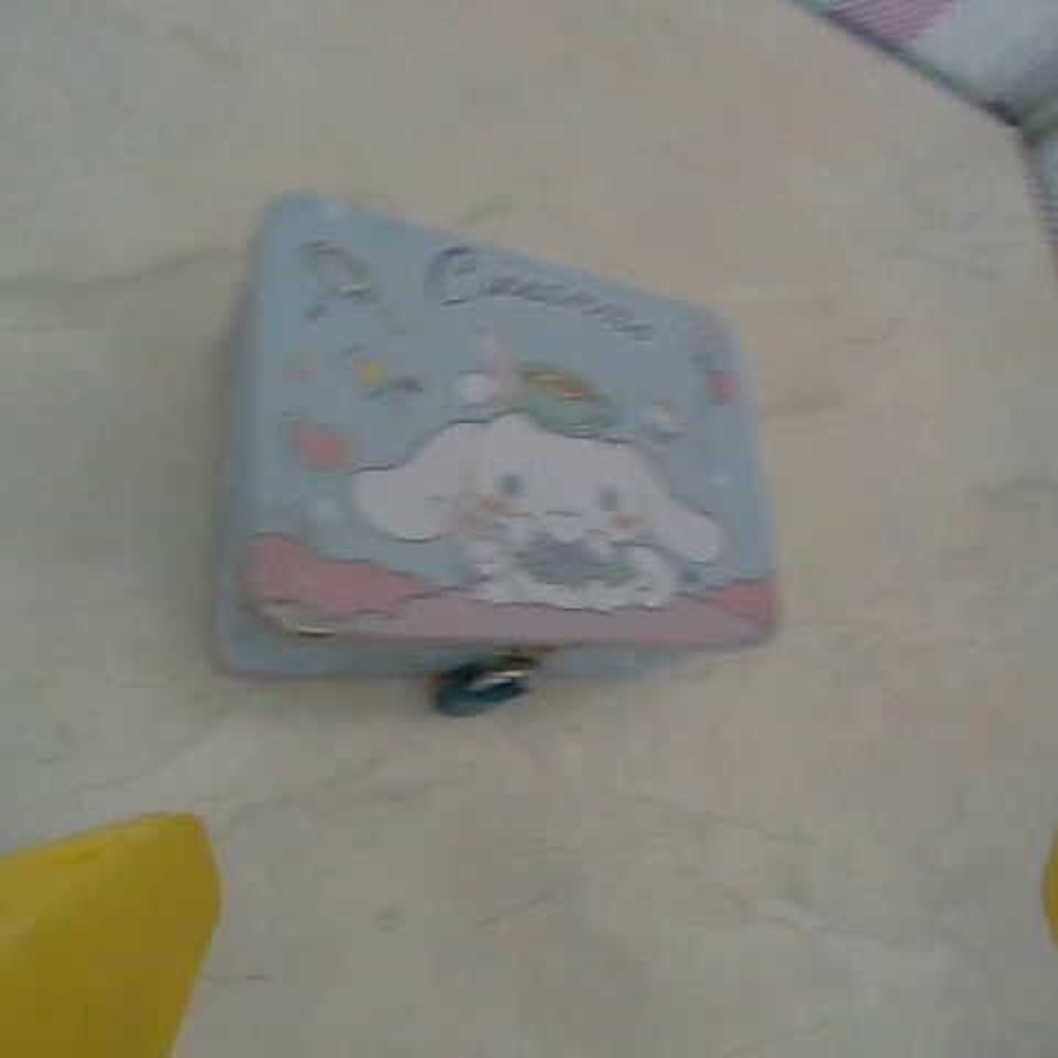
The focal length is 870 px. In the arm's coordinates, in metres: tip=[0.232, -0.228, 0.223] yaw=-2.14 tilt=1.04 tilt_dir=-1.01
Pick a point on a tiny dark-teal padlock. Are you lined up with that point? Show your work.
Tiny dark-teal padlock: pixel (481, 684)
Spot straight below the gripper: (205, 908)
Error right in the image ≈ 0.062 m
Error up in the image ≈ 0.066 m
Image right, in the arm's axes = (cos(yaw), sin(yaw)) = (cos(-2.14), sin(-2.14)) = (-0.539, -0.842)
Image up, in the arm's axes = (-sin(yaw), cos(yaw)) = (0.842, -0.539)
Move = error right × image right + error up × image up = 0.062 × (-0.539, -0.842) + 0.066 × (0.842, -0.539) = (0.022, -0.088) m
Target = tip + move = (0.232, -0.228) + (0.022, -0.088) = (0.254, -0.316) m
Distance to move = √(0.022² + (-0.088)²) = 0.091 m
Lined up (within 0.02 m)? 0.091 ≥ 0.02, so no
